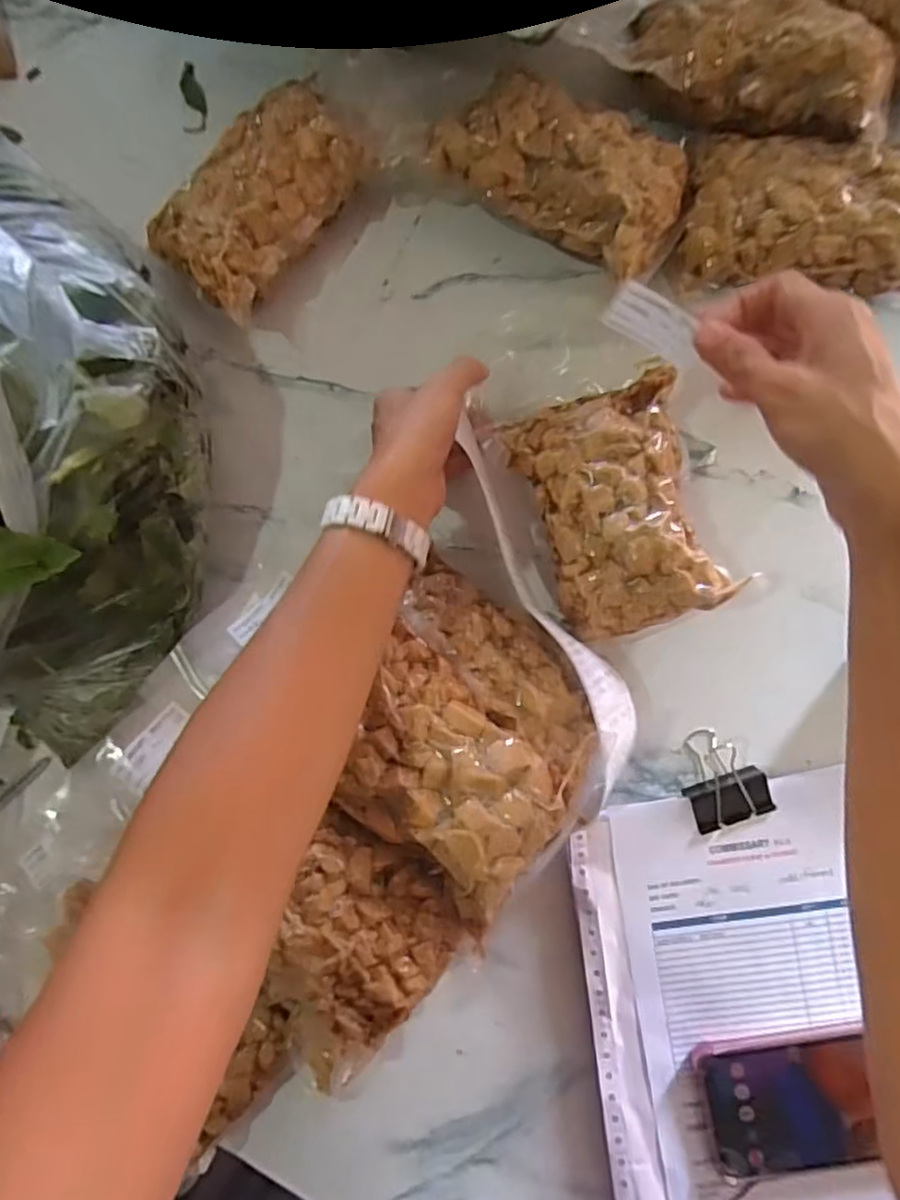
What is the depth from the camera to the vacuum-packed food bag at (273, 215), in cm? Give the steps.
Edges: (335, 113), (188, 280)
True span across the line of sight ≈ 15.2 cm
Span in pixels = √((335 − 188)² + (280 − 113)²) = 222 px
Focal length ≈ 680 px
Distance from the camera = focal length × true span ÷ span in pixels = 680 × 15.2 ÷ 222 = 46.6 cm
